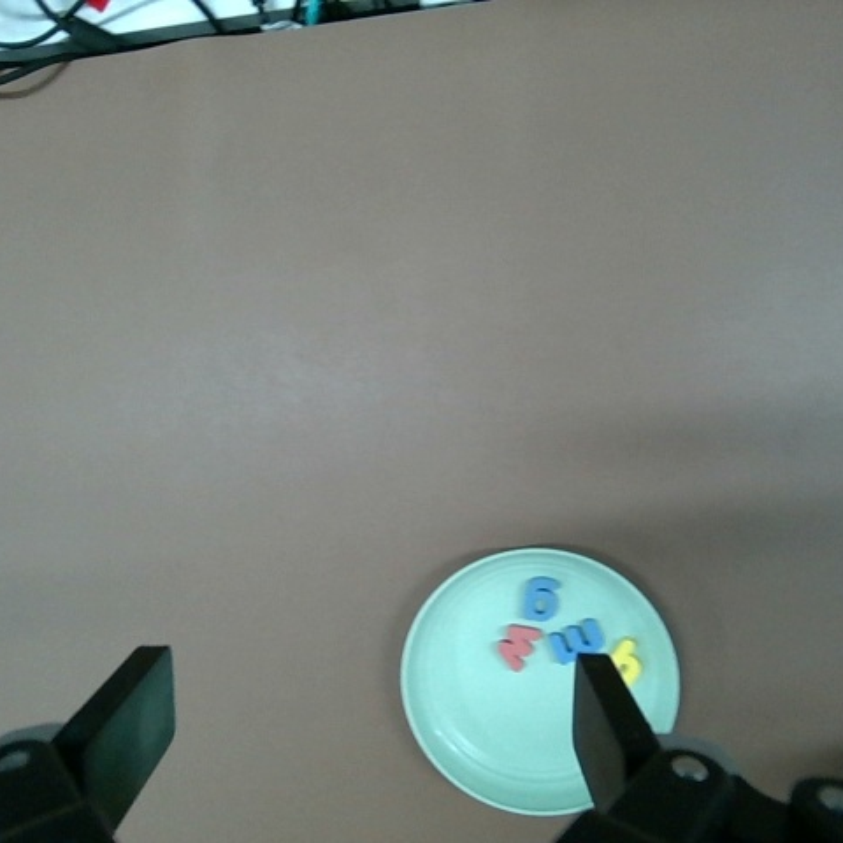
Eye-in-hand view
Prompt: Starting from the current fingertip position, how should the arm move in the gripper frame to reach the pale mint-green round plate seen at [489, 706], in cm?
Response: Right by 6.4 centimeters, then down by 18.3 centimeters, then forward by 34.4 centimeters.

